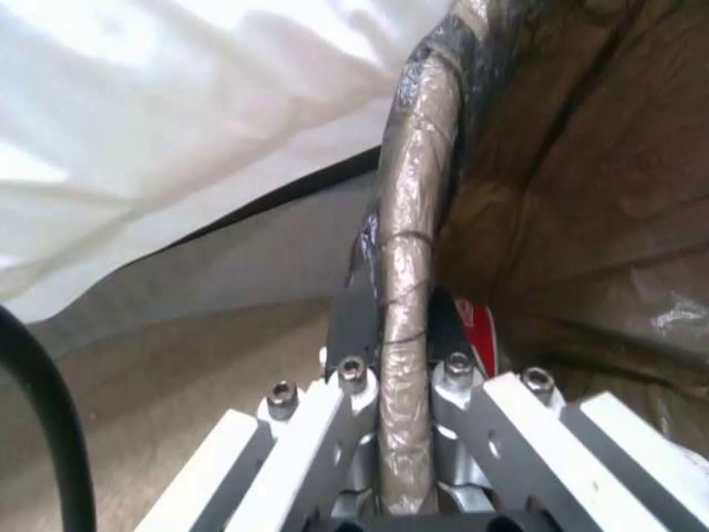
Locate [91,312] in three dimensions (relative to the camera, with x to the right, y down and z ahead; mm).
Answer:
(-369, 48, 506)

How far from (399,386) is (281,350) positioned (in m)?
0.468

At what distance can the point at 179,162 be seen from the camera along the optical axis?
0.247 metres

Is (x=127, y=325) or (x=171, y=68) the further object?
(x=127, y=325)

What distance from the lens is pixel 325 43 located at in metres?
0.233

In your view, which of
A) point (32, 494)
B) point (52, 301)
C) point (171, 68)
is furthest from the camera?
point (32, 494)

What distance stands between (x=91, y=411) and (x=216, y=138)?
0.441 m

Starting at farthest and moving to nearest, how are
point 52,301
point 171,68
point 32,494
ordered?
point 32,494, point 52,301, point 171,68

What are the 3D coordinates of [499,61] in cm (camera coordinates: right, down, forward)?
(5.8, -6.1, 14.2)

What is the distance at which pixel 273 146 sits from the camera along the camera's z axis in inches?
10.63

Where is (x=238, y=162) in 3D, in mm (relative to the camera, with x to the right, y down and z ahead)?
(-84, -58, 267)

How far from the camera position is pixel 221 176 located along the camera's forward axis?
274 millimetres

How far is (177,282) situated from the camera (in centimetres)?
50.6

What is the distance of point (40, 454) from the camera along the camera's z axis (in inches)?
19.10

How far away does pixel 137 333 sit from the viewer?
0.558 metres

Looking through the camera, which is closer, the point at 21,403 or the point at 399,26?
the point at 399,26

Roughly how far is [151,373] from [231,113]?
41.1cm

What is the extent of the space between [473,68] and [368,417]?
98 millimetres

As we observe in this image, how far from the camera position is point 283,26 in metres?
0.218

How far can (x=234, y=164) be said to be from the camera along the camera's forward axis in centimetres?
26.8

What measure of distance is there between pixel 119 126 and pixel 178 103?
3.6cm

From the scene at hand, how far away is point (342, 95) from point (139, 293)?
399 millimetres

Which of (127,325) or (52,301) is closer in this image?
(52,301)
